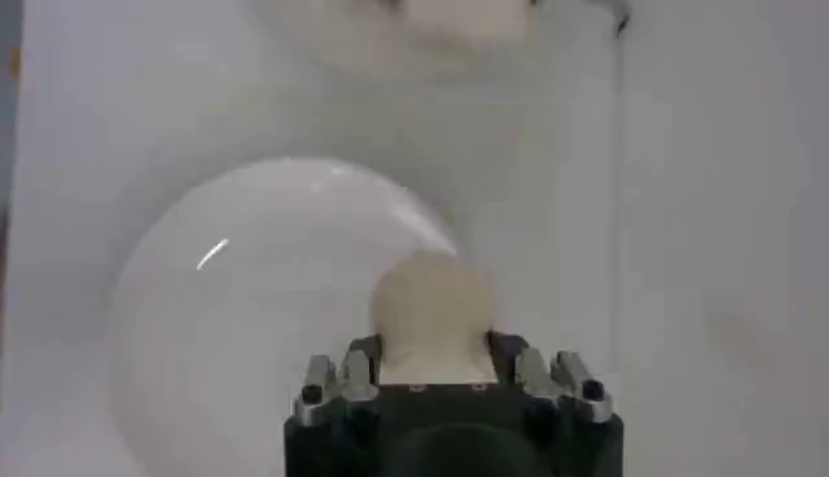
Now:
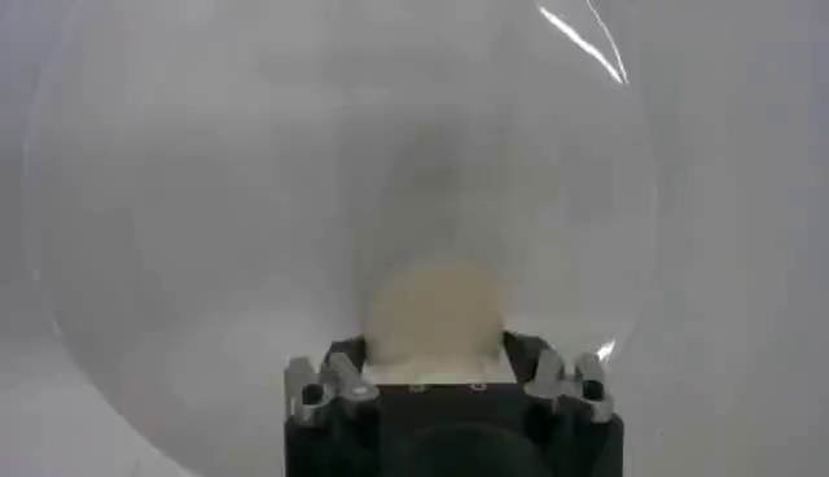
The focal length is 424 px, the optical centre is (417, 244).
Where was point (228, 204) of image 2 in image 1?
[217, 332]
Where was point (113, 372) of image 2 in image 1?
[132, 429]
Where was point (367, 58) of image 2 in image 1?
[312, 253]
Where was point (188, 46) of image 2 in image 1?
[210, 242]
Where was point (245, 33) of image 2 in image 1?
[244, 236]
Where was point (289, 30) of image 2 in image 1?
[269, 236]
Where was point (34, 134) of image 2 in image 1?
[118, 290]
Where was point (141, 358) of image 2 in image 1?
[150, 422]
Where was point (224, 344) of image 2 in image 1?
[200, 416]
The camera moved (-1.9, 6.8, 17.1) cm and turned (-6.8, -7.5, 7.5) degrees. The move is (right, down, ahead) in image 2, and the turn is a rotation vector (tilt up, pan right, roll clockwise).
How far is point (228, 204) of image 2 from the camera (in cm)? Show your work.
Same point in image 1: (217, 332)
Lens distortion: small
With the camera's turn undone = (217, 332) rotated by (6.8, 7.5, -7.5) degrees = (293, 298)
Parallax in y = 298 - 204 = 94 px
Pixels from centre = 298 - 244 = 54 px
Depth = (focal length × move down - pixels from centre × move ahead) / parallax = (424 × 6.8 - 54 × 17.1) / 94 = (2883.2 - 923.4) / 94 = 1959.8 / 94 = 20.8 cm
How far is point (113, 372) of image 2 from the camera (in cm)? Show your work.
Same point in image 1: (132, 429)
Lens distortion: small
With the camera's turn undone = (132, 429) rotated by (6.8, 7.5, -7.5) degrees = (237, 389)
Parallax in x = 237 - 113 = 124 px
Pixels from centre = 237 - 417 = -180 px
Depth = (focal length × move right - pixels from centre × move ahead) / parallax = (424 × (-1.9) - (-180) × 17.1) / 124 = (-805.6 - (-3078)) / 124 = 2272.4 / 124 = 18.3 cm
